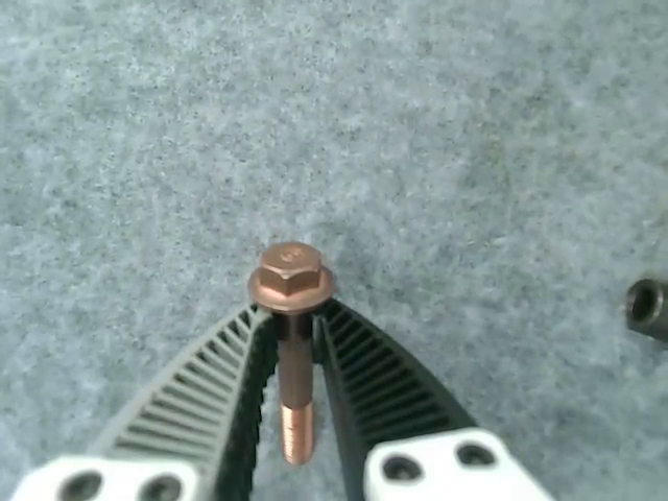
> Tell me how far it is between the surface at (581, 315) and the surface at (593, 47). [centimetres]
10.4 centimetres.
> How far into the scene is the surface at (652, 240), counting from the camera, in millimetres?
169 millimetres.
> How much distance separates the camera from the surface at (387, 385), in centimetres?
9.8 centimetres.
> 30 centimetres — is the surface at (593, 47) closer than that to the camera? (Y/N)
Y.
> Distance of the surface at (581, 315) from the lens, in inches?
6.5 inches.
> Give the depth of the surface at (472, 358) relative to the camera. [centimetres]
16.0 centimetres.
